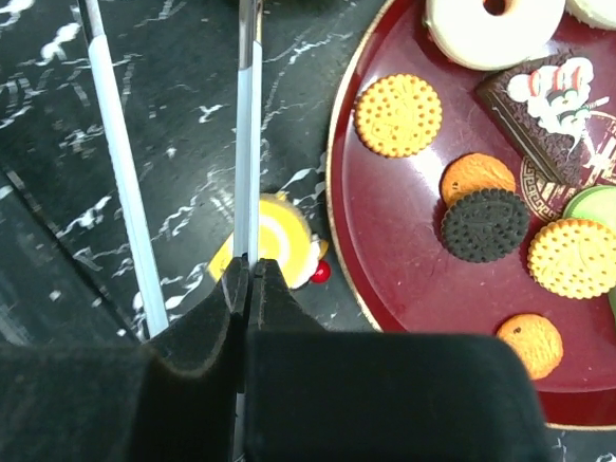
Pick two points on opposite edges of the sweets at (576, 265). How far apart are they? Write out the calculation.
Real size ≈ 4.7 cm
Edge pixels: (574, 298), (580, 219)
Apparent size = √((580 - 574)² + (298 - 219)²) = 79 px
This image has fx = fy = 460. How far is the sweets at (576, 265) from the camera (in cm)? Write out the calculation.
Depth = focal length · real size / apparent size = 460 · 4.7 / 79 = 27.4 cm
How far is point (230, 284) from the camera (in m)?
0.113
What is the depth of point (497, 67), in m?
0.238
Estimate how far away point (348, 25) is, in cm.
26.9
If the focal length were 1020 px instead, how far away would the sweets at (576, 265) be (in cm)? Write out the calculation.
Depth = focal length · real size / apparent size = 1020 · 4.7 / 79 = 60.7 cm
